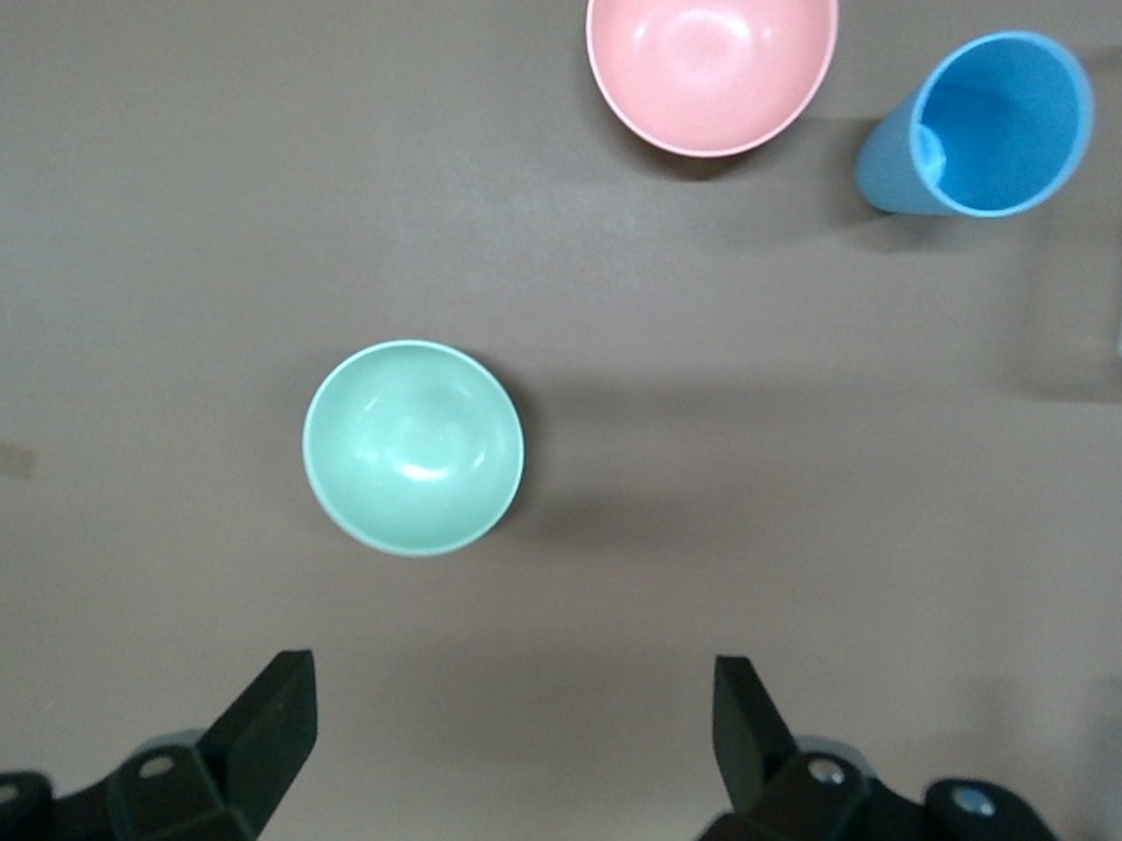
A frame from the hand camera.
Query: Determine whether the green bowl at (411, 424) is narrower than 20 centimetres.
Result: yep
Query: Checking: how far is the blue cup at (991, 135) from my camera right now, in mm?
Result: 378 millimetres
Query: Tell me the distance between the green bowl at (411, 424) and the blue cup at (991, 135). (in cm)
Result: 38.8 centimetres
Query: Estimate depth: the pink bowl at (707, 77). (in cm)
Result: 40.7 centimetres
